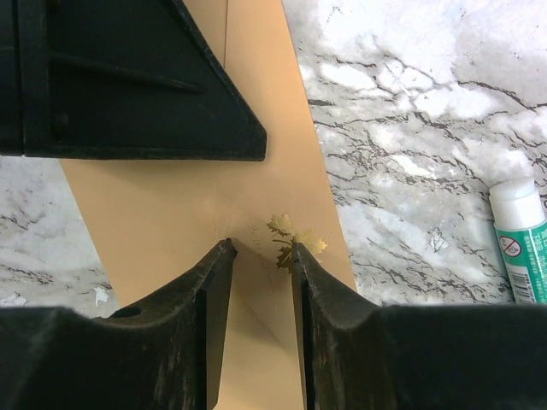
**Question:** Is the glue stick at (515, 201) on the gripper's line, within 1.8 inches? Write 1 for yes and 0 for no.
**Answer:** 0

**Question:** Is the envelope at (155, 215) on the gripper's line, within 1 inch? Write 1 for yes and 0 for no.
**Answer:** 0

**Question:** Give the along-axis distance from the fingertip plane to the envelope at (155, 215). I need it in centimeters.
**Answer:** Approx. 1.3 centimeters.

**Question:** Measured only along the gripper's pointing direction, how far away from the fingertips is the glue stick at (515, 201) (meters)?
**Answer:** Approx. 0.008 meters.

